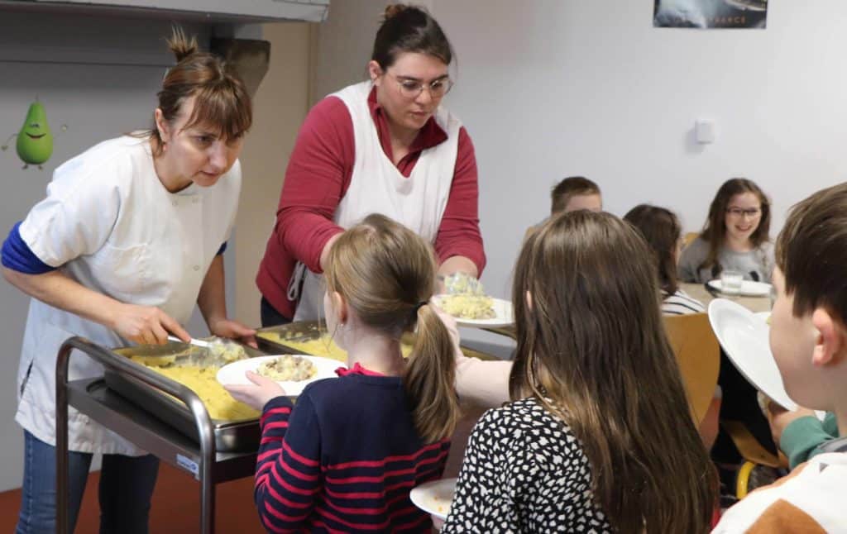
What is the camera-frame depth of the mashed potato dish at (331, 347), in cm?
208.8
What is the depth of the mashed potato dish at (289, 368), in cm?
179.4
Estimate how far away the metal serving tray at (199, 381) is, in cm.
174.9
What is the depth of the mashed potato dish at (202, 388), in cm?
177.8
